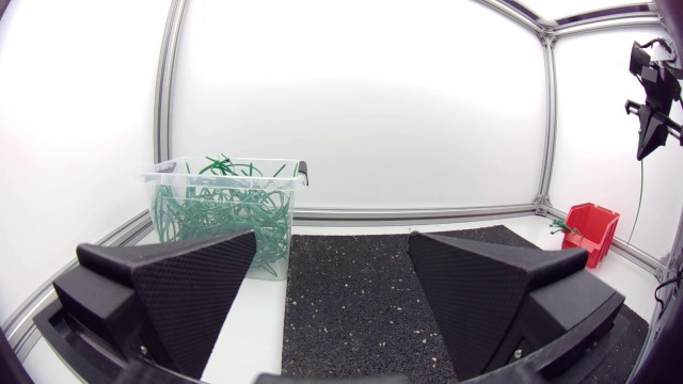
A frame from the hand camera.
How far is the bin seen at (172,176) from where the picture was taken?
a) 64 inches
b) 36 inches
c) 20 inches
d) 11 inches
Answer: d)
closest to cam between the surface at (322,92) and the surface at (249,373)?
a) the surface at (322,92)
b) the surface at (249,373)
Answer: b)
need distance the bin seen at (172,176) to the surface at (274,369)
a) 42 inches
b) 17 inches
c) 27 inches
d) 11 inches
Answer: d)
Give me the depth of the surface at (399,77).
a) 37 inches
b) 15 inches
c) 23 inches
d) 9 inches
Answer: c)
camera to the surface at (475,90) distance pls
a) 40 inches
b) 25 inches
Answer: b)
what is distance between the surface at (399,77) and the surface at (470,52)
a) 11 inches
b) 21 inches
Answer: a)
